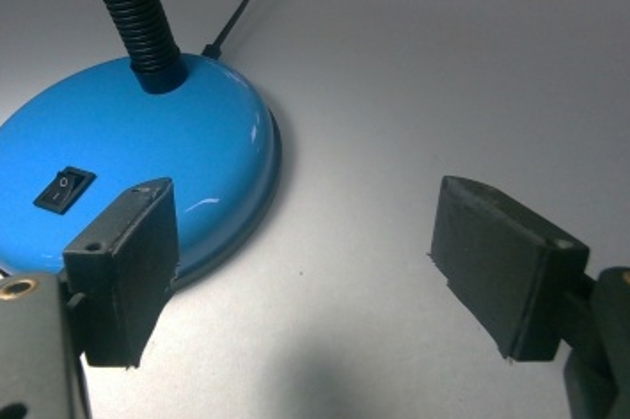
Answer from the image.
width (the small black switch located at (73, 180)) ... 1.9 centimeters
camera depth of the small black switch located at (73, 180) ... 15.5 centimeters
